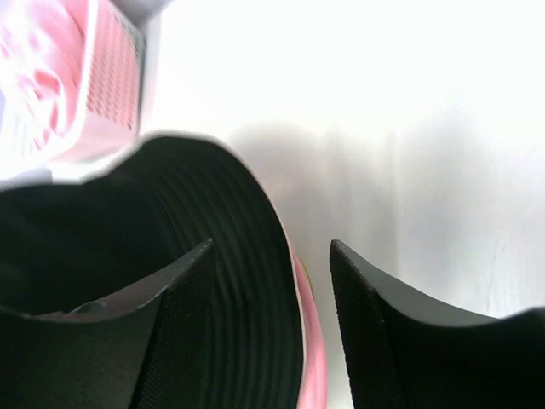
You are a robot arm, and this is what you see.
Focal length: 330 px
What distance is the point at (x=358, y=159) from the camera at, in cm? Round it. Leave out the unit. 30
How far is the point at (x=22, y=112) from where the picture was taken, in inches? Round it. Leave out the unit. 21
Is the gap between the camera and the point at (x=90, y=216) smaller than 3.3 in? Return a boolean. false
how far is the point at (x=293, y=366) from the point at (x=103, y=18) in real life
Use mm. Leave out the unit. 527
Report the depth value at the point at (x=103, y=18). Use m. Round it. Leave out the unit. 0.47
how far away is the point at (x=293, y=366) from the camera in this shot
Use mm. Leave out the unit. 185
